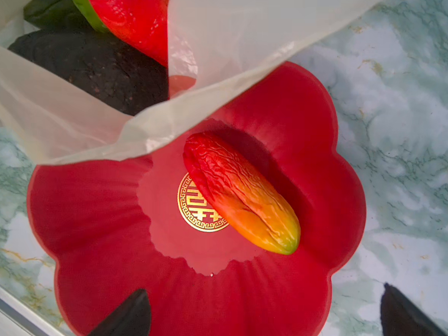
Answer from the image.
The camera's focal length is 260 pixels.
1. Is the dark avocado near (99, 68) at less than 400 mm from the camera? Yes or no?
yes
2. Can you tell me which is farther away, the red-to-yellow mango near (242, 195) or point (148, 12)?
Farther: the red-to-yellow mango near (242, 195)
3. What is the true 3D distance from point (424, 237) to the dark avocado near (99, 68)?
Approximately 289 mm.
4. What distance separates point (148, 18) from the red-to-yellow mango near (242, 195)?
It's about 124 mm.
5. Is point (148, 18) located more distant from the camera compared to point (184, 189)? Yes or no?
no
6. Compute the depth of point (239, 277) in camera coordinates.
Estimated at 239 mm.
